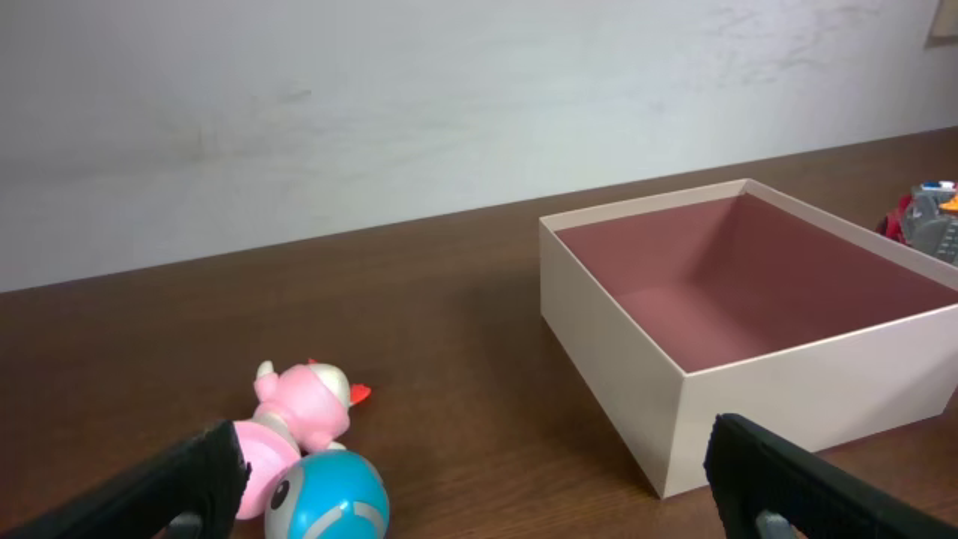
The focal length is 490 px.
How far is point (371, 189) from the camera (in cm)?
60.5
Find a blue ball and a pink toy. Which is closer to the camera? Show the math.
Blue ball: pixel (327, 502), depth ~ 22.1 cm
Pink toy: pixel (307, 396), depth ~ 30.5 cm
Depths: 22.1 < 30.5
Closer: blue ball
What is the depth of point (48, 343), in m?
0.46
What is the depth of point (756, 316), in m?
0.40
